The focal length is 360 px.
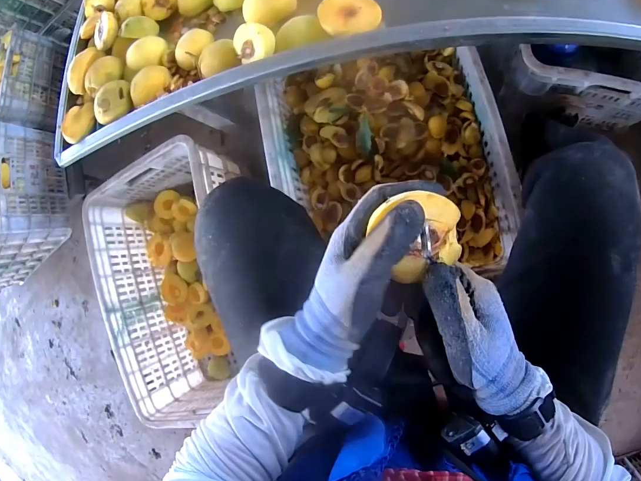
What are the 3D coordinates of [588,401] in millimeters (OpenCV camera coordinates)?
(260, 157, 257)

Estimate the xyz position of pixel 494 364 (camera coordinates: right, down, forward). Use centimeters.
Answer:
(12.1, 8.7, 22.4)

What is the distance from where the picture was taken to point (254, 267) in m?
0.394

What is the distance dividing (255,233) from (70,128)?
372 mm

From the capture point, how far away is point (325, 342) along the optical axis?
0.844ft

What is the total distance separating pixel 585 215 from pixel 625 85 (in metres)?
0.386

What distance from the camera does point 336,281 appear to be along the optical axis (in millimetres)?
241

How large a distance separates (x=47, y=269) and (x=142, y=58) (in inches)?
46.22

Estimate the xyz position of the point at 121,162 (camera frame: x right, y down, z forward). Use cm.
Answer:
(-64.8, -25.6, 102.5)

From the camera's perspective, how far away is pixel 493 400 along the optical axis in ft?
0.763

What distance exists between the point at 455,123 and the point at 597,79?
10.35 inches

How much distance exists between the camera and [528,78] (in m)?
0.493

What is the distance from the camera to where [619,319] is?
24.9cm

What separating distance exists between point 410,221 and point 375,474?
17.1 cm

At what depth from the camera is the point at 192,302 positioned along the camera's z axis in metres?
0.830

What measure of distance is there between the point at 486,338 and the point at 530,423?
8.5 cm

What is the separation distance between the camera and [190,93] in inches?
15.75

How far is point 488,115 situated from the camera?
46.0 cm
